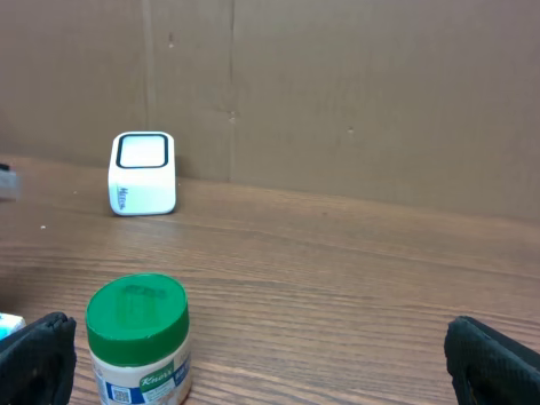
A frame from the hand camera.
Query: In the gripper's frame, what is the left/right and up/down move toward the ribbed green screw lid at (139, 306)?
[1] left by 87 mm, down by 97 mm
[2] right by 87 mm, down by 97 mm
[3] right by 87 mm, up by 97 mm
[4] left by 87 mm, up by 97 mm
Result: 1
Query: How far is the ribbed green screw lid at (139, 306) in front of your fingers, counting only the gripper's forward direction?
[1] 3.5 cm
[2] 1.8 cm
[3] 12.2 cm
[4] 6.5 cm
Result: 3
